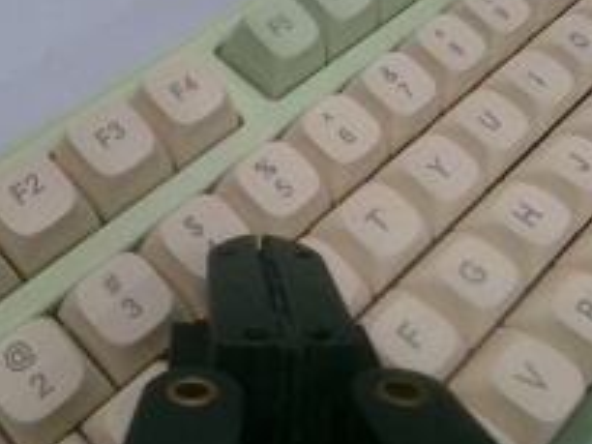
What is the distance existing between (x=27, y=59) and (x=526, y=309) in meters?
0.148

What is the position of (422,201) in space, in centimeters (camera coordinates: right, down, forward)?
(2.4, -0.4, 13.1)

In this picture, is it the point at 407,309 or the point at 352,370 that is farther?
the point at 407,309

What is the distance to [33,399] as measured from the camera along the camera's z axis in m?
0.092

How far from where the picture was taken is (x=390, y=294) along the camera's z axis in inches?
4.75

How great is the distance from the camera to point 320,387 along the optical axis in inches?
2.96

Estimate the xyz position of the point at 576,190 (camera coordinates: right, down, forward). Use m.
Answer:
(0.055, -0.006, 0.138)

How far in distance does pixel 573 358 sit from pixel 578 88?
7.1 cm

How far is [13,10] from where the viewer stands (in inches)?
7.44

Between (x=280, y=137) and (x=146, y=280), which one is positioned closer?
(x=146, y=280)

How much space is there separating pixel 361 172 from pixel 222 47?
0.151ft

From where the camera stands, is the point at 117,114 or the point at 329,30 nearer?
the point at 117,114

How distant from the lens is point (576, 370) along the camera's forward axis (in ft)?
0.380

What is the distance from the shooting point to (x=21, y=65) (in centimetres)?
17.7

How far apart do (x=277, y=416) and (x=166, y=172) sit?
2.54 inches

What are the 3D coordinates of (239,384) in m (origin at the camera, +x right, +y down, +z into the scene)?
(-0.007, 0.018, 0.070)

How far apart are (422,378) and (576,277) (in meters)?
0.068

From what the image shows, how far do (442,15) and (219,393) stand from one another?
0.383 ft

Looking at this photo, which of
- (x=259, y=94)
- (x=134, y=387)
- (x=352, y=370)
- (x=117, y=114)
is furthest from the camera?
(x=259, y=94)

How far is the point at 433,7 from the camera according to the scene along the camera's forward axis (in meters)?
0.167

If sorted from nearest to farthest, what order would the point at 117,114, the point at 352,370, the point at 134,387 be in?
1. the point at 352,370
2. the point at 134,387
3. the point at 117,114

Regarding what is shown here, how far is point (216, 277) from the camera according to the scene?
88 millimetres

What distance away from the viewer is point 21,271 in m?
0.109
